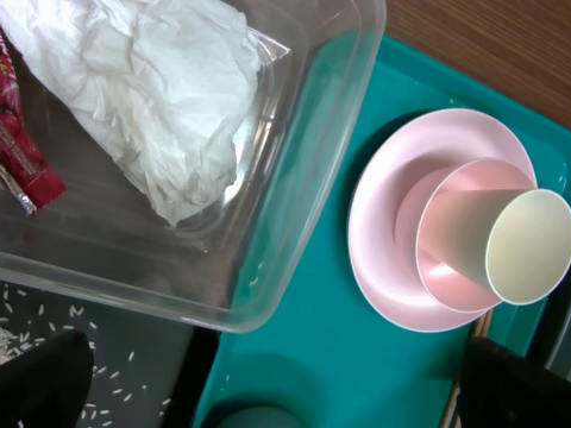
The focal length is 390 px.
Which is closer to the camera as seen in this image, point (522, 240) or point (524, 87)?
point (522, 240)

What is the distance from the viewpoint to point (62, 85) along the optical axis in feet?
0.670

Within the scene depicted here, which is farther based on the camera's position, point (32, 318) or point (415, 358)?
point (415, 358)

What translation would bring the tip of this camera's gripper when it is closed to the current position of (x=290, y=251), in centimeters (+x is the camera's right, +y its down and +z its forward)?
(0.5, -1.5, 10.1)

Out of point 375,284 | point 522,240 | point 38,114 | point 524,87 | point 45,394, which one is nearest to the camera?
point 45,394

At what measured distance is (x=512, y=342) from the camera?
1.273 ft

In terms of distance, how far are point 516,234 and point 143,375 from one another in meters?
0.280

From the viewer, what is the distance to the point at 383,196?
0.314 metres

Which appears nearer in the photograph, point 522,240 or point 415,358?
point 522,240

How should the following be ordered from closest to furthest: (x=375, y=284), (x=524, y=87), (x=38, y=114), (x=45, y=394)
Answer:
(x=45, y=394), (x=38, y=114), (x=375, y=284), (x=524, y=87)

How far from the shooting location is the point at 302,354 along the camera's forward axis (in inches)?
12.68

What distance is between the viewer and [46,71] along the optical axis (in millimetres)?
201

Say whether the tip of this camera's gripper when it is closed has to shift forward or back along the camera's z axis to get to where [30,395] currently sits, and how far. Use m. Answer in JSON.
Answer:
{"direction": "back", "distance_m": 0.024}

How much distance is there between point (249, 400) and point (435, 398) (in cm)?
18.8

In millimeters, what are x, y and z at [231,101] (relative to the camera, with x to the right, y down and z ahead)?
(-35, -73, 252)

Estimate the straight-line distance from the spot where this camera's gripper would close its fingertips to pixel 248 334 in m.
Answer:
0.219

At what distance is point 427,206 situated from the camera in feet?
0.901

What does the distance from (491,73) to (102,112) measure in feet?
1.032

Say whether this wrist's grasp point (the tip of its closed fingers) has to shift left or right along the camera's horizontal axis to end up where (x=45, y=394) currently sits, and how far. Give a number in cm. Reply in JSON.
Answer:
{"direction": "left", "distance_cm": 4.6}

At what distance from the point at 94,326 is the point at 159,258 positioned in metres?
0.066

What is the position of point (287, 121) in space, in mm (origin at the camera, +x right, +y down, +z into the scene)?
(1, -65, 274)

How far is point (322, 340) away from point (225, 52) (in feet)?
0.770

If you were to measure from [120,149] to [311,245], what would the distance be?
15.8cm

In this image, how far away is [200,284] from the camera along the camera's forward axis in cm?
28.3

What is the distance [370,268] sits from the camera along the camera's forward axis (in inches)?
12.60

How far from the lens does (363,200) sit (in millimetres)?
307

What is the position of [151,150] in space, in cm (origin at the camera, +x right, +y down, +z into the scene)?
(-7.8, -3.7, 22.3)
